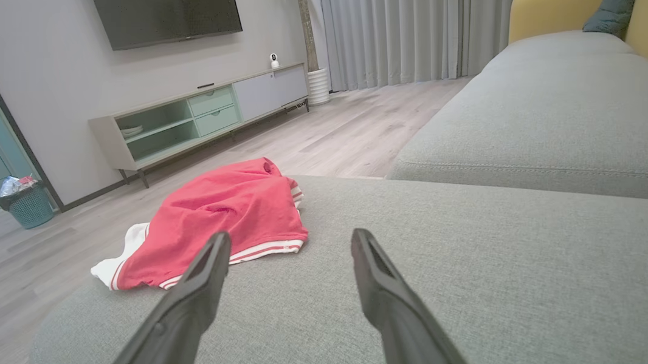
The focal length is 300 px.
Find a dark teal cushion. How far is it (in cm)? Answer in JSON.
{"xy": [609, 20], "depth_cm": 147.7}
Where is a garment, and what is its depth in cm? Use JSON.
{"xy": [239, 199], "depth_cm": 37.0}
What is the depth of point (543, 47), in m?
1.42
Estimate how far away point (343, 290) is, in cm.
26.2
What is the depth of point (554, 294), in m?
0.21
